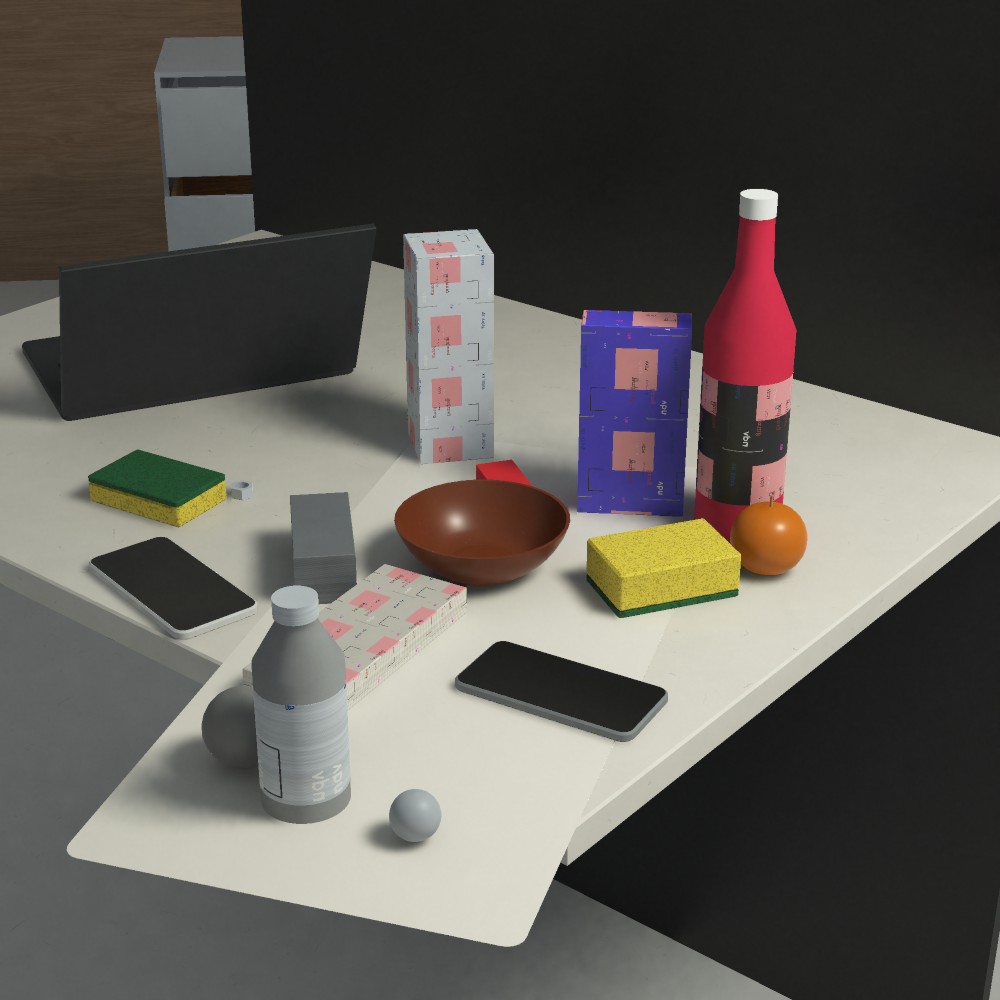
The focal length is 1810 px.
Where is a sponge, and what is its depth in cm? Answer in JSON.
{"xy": [662, 567], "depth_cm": 143.9}
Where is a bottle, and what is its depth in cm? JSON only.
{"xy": [301, 713], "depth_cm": 116.3}
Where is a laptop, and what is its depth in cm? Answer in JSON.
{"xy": [205, 322], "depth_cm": 176.6}
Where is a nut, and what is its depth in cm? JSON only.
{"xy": [242, 490], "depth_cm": 163.1}
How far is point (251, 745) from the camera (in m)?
1.229
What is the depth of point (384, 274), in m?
2.187
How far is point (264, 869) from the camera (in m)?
1.158
